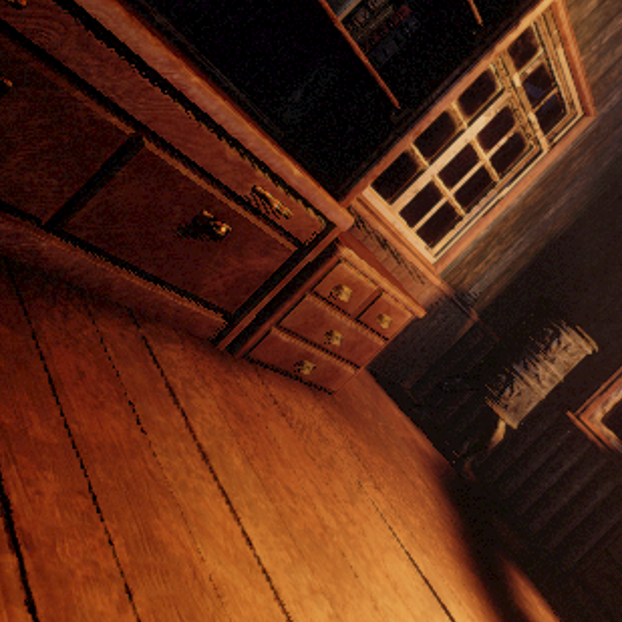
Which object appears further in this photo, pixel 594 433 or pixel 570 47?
pixel 594 433

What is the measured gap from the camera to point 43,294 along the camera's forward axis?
6.83 feet

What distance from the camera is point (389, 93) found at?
2.53m

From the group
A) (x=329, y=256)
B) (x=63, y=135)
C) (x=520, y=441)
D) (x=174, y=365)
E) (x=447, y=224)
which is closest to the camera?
(x=63, y=135)

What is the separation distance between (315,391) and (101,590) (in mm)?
2111

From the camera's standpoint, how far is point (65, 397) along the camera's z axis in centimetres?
177

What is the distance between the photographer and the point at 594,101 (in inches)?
165

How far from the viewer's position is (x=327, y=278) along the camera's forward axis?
288 cm

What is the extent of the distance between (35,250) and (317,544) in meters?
1.29

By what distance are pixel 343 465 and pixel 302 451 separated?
31 cm

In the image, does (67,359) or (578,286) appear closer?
(67,359)

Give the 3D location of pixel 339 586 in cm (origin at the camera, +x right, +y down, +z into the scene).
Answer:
(10, 83, 209)

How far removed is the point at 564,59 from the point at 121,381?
3171 mm

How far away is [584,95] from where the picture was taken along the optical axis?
393 cm

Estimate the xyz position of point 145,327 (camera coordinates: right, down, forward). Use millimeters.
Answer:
(-582, 42, 2464)

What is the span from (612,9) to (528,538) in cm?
365

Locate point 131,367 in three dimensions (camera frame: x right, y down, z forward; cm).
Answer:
(-55, 16, 215)

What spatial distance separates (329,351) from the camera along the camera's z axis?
328 cm

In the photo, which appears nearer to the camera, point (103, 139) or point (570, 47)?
point (103, 139)

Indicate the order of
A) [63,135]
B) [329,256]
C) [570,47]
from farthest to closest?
[570,47]
[329,256]
[63,135]

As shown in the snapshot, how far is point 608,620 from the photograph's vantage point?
3685 mm

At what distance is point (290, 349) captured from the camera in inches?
122

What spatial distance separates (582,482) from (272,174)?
3.50 metres
